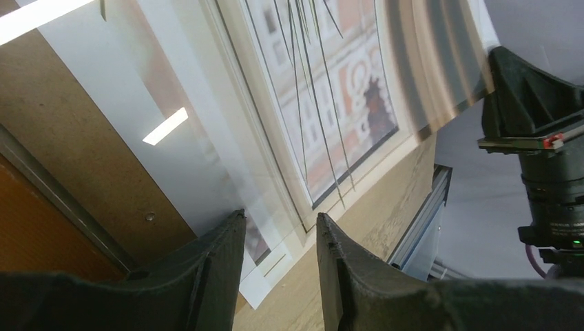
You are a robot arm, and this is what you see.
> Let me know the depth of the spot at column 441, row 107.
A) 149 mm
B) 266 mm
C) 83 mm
B)
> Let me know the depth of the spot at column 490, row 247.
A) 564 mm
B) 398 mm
A)
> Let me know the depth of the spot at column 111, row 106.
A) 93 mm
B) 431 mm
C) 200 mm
A)
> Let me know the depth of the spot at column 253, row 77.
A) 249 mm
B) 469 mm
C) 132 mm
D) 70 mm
C)
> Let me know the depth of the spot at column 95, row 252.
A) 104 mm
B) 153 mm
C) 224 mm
A)
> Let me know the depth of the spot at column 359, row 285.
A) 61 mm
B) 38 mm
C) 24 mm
A)
